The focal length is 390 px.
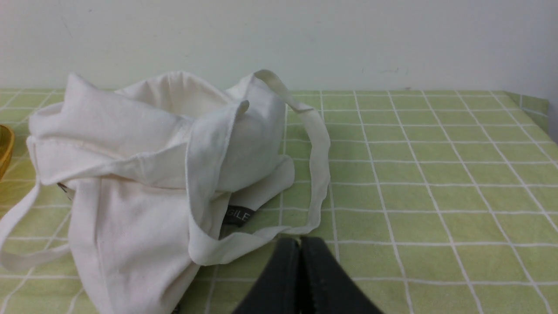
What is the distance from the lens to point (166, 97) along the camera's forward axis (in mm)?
381

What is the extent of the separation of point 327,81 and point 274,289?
0.51m

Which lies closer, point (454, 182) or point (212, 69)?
point (454, 182)

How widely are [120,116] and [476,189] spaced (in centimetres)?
34.0

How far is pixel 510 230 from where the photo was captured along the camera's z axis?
0.35m

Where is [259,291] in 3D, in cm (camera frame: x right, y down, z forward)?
(-0.4, 2.9, 8.9)

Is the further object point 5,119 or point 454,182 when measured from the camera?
point 5,119

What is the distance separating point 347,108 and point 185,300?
34.1 cm

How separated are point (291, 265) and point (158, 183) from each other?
194 millimetres

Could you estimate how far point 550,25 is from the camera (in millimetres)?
514

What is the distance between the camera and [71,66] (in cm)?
55.7

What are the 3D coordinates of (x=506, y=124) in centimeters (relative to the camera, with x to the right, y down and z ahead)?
(29.4, -4.7, 51.3)

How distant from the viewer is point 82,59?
550 millimetres

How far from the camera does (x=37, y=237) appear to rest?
340 millimetres

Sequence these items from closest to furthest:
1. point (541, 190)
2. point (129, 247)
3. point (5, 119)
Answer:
point (129, 247), point (541, 190), point (5, 119)

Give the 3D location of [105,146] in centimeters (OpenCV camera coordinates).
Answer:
(-12.1, -1.0, 27.6)

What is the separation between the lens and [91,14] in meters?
0.51

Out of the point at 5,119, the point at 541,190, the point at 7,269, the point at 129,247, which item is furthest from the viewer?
the point at 5,119

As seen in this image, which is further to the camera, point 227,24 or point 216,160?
point 227,24

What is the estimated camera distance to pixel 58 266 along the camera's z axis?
1.018ft

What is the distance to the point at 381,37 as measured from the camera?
20.82 inches

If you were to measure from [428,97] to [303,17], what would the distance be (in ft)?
0.70

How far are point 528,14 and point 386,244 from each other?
38.3cm
